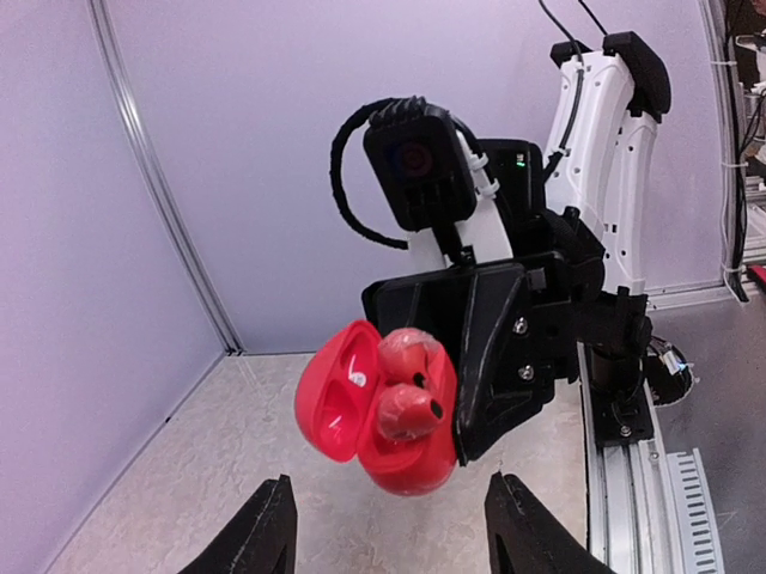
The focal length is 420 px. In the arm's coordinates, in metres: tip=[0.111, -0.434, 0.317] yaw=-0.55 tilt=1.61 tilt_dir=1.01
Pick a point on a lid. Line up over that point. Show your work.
Lid: at (339, 382)
Spot straight below the gripper: below the image
Offset right in the image ≈ -0.008 m
Offset up in the image ≈ 0.029 m
Image right, in the arm's axes = (cos(yaw), sin(yaw)) = (cos(-0.55), sin(-0.55)) = (0.853, -0.523)
Image up, in the arm's axes = (-sin(yaw), cos(yaw)) = (0.523, 0.853)
Move = offset right * image right + offset up * image up = -0.008 * (0.853, -0.523) + 0.029 * (0.523, 0.853) = (0.008, 0.029) m
New position = tip + move = (0.111, -0.434) + (0.008, 0.029) = (0.119, -0.405) m
Distance to move = sqrt(0.008^2 + 0.029^2) = 0.030 m
Lined up to begin with (within 0.02 m)? 0.030 >= 0.02, so no
